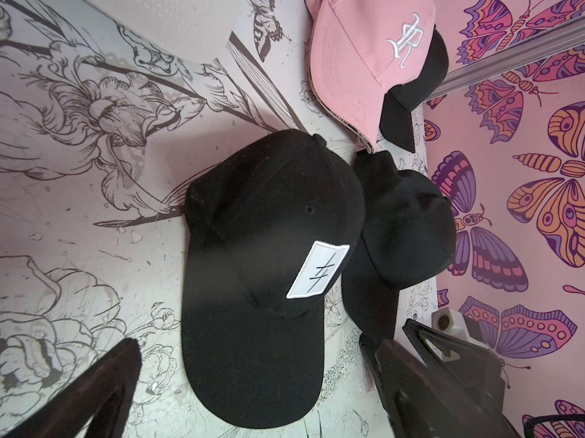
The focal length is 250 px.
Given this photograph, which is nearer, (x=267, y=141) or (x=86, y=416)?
(x=86, y=416)

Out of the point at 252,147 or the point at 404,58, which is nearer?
the point at 252,147

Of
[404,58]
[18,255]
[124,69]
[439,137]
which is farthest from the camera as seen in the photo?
[439,137]

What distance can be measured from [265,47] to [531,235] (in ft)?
2.16

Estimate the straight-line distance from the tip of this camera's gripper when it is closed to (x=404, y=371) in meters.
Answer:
0.05

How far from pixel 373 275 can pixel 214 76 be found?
1.017 ft

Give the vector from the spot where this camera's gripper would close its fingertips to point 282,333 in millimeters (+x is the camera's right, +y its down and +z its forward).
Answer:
(3, 38, 107)

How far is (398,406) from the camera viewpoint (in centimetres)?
9.1

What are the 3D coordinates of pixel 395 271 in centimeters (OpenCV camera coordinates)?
(14.0, 6.8, 36.7)

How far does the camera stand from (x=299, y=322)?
21.6 cm

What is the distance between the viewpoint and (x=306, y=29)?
30.8cm

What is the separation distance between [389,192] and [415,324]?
14.8 cm

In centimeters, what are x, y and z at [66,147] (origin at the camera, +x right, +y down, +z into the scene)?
(-12.6, -3.8, 12.1)

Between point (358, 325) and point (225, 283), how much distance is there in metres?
0.22

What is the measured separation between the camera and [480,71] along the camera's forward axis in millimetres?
647

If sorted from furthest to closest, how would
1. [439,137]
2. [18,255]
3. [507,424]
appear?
[439,137] → [507,424] → [18,255]

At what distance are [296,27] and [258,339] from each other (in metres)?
0.32

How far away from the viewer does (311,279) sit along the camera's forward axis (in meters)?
0.19

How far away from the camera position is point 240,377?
0.18 meters

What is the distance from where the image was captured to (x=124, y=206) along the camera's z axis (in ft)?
0.47

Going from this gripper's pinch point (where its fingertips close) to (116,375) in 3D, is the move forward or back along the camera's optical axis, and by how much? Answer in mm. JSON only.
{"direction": "back", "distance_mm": 21}

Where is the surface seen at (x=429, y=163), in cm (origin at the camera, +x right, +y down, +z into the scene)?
(36.7, -14.3, 72.4)

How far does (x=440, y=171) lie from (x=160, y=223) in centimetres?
73.4

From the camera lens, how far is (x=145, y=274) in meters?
0.15

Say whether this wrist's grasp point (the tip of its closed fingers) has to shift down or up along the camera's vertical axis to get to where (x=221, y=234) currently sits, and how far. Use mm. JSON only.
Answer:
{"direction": "up", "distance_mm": 40}

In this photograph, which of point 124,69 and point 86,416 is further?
point 124,69

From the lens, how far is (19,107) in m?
0.11
